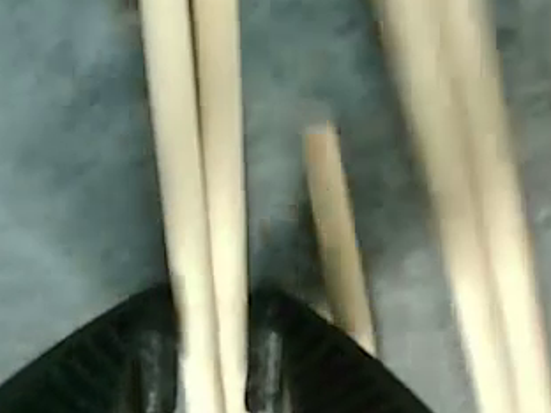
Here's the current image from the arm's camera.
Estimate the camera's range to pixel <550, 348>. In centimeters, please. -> 12.6cm
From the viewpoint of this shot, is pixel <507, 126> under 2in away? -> no
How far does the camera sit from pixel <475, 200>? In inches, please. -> 4.4in
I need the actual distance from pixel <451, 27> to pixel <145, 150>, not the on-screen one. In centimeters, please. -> 4.3cm
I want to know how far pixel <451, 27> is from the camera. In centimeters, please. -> 10.1cm
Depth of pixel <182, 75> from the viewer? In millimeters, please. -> 101mm
